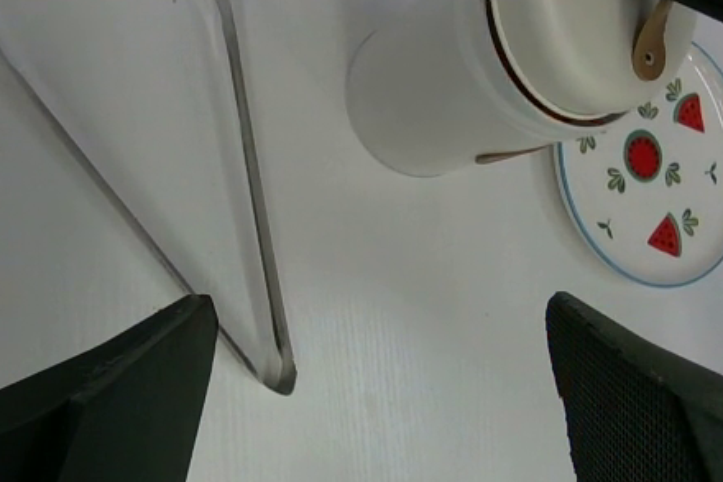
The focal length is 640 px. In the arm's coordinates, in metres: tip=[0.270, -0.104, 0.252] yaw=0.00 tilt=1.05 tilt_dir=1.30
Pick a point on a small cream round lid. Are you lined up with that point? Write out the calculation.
Small cream round lid: at (569, 20)
Going straight down, the gripper lands at: (203, 305)
Error right in the picture ≈ 0.103 m
Error up in the picture ≈ 0.109 m
Picture right, in the arm's axes = (cos(yaw), sin(yaw)) = (cos(0.00), sin(0.00)) = (1.000, 0.000)
Picture up, in the arm's axes = (-sin(yaw), cos(yaw)) = (0.000, 1.000)
Move = error right × picture right + error up × picture up = 0.103 × (1.000, 0.000) + 0.109 × (0.000, 1.000) = (0.103, 0.109) m
Target = tip + move = (0.270, -0.104) + (0.103, 0.109) = (0.373, 0.005) m
Length of the move = √(0.103² + 0.109²) = 0.150 m
Lined up (within 0.02 m)? 0.150 ≥ 0.02, so no
